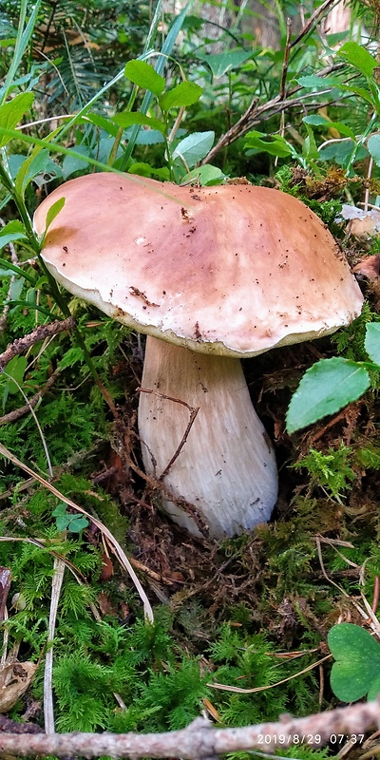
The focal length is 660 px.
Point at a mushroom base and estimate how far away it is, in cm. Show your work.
Location: (207, 445)
Opposite edges: (165, 342), (239, 532)
Apparent size = sqrt((239 - 165)**2 + (532 - 342)**2) = 204 px
Physical size ~ 8.9 cm
Distance = focal length * physical size / apparent size = 660 * 8.9 / 204 = 28.8 cm
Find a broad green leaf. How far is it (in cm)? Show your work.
Location: (326, 391)
Opposite edges: (286, 421), (359, 366)
Apparent size = sqrt((359 - 286)**2 + (421 - 366)**2) = 91 px
Physical size ~ 2.6 cm
Distance = focal length * physical size / apparent size = 660 * 2.6 / 91 = 18.9 cm
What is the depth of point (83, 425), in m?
0.308
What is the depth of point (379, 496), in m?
0.282
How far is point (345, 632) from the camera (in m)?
0.215
